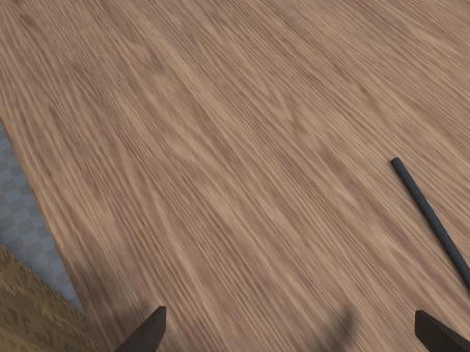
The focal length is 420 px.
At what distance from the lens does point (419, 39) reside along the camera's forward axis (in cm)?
33.2

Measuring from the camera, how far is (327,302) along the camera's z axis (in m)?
0.217

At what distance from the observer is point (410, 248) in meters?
0.232

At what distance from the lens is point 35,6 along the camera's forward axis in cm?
37.0

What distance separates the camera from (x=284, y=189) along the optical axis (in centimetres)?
25.8

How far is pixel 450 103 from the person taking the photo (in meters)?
0.293

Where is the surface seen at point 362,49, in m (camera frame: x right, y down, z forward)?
(0.100, -0.099, 0.328)

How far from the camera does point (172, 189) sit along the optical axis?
262 mm

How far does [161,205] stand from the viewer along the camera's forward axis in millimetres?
255

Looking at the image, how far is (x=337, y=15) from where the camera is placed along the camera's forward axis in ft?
1.155
